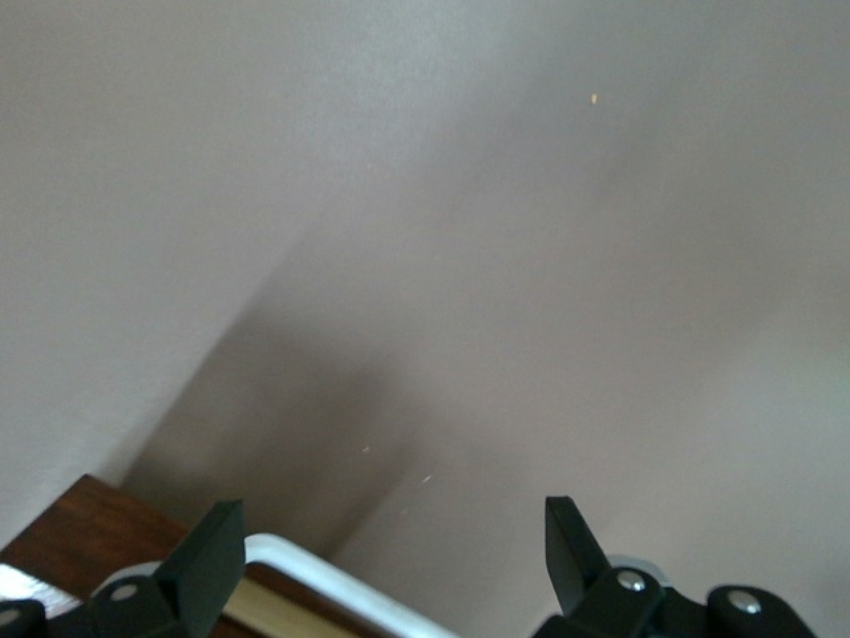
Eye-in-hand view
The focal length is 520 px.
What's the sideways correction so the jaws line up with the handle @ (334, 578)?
From here, 1.4 in left.
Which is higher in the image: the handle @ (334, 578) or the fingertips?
In the image, the fingertips appear higher than the handle @ (334, 578).
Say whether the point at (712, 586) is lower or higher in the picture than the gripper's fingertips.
The point at (712, 586) is lower in the picture.
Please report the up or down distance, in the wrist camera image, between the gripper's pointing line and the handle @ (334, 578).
Offset is 3.1 in down.
